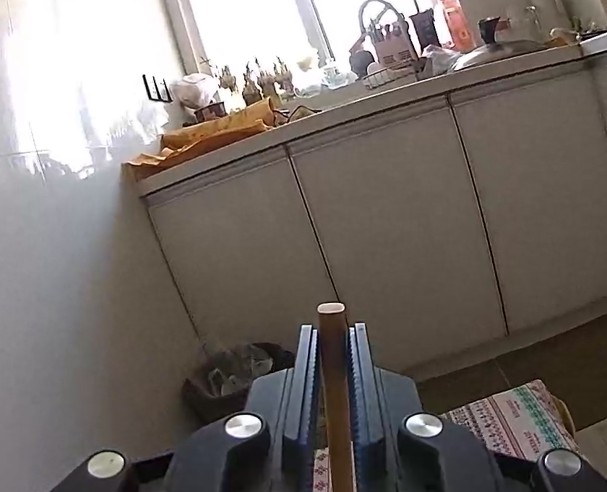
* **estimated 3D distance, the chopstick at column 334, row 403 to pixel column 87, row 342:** 75.2 cm
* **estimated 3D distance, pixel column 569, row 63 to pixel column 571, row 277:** 56.6 cm
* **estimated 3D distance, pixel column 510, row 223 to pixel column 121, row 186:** 96.7 cm
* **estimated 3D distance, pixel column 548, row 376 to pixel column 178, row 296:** 98.2 cm
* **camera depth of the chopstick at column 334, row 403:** 12.2 cm
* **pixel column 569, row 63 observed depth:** 90.2 cm
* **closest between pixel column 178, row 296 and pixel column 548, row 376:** Pixel column 548, row 376
